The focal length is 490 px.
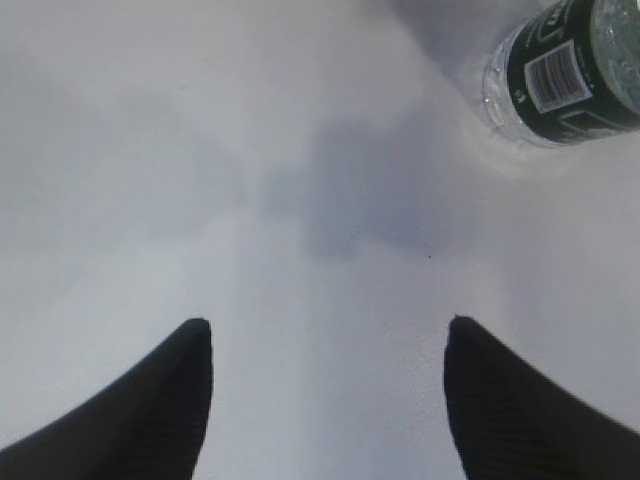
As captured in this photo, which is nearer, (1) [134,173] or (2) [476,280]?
(1) [134,173]

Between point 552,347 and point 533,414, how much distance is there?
0.21 metres

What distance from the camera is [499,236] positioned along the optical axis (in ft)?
0.83

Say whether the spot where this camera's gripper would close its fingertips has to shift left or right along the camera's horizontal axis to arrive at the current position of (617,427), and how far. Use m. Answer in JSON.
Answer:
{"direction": "right", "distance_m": 0.043}

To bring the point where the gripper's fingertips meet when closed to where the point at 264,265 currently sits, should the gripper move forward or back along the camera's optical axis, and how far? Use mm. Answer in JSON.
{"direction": "forward", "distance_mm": 117}

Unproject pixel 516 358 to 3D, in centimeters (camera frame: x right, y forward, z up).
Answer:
(3.9, 9.7, -2.6)

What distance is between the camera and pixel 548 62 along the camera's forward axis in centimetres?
19.0

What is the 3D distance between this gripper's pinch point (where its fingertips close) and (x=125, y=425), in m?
0.06

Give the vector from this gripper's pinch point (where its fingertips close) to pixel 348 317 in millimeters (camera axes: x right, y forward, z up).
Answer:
(12, 124, -15)

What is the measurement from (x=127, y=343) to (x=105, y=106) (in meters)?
0.11

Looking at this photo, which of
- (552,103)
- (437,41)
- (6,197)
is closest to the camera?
(552,103)

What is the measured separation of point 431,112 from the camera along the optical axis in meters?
0.24

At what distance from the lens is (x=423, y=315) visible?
0.25 m

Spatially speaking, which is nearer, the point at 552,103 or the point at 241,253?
the point at 552,103

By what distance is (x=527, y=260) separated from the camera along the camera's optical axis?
0.840ft

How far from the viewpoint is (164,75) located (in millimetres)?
227

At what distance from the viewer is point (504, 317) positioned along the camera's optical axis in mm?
256

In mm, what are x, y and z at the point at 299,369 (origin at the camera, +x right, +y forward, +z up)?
(-10, 242, -72)

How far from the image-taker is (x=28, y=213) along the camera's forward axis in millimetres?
222

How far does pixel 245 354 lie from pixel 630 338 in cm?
20.4

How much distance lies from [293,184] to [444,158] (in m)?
0.08

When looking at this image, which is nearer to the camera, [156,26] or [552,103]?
[552,103]

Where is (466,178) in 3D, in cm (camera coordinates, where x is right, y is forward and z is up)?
(7.4, 24.9, 2.3)

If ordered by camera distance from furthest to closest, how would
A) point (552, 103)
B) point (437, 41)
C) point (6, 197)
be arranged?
point (437, 41) → point (6, 197) → point (552, 103)

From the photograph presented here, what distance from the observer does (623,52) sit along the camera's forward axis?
15.8 centimetres

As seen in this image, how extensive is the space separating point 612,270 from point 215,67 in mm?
228
